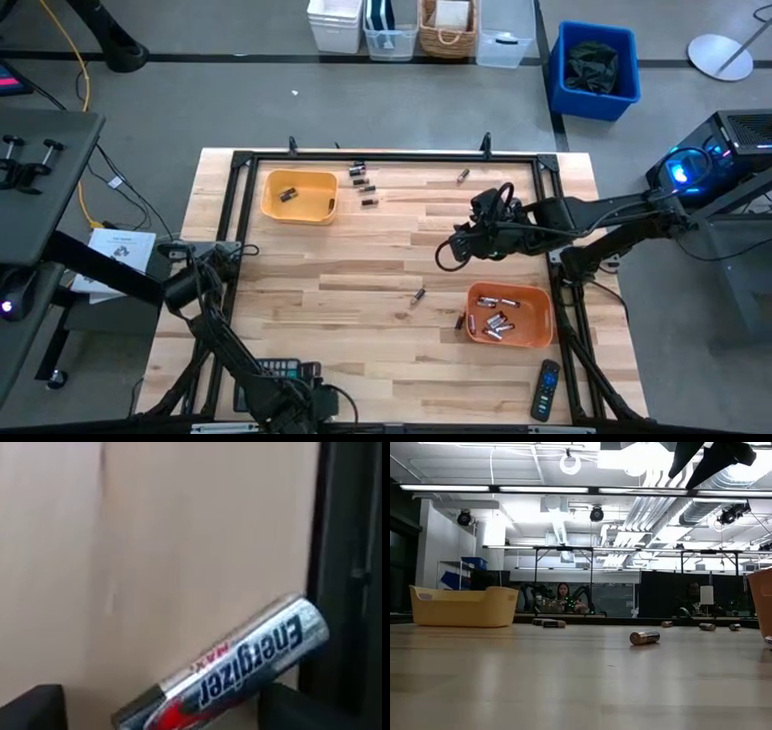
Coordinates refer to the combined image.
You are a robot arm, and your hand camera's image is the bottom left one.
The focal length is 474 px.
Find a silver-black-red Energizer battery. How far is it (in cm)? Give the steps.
Location: (220, 679)
Endpoints: (202, 652), (237, 702)
Span in the image = √((237 - 202)² + (702 - 652)²) = 61 px
True span ≈ 1.3 cm
Depth = focal length × true span / span in the image = 474 × 1.3 / 61 = 10.1 cm
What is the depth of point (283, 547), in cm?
10.6
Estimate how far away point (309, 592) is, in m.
0.106
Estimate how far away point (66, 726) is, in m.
0.104
